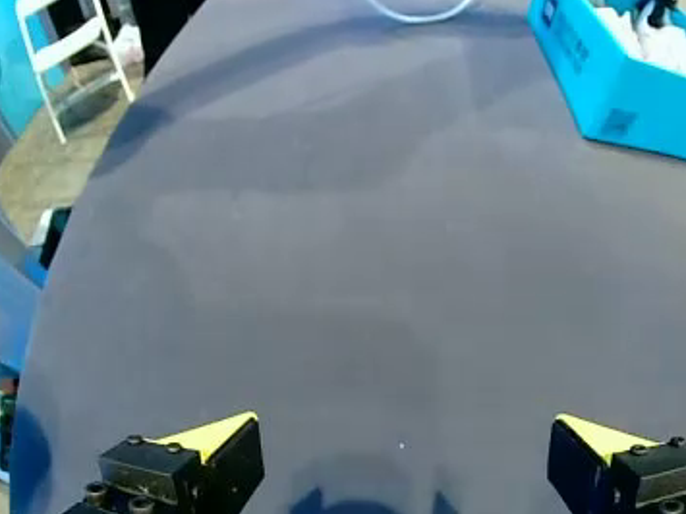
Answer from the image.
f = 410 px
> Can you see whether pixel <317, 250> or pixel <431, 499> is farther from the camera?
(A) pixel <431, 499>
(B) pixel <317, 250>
B
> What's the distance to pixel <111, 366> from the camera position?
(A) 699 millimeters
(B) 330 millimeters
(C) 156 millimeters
B
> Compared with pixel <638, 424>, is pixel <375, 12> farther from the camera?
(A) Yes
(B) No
A
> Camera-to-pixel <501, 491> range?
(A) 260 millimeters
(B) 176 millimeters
A
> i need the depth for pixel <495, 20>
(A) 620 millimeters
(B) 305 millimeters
A
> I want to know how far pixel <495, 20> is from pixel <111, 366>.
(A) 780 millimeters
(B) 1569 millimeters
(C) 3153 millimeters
A
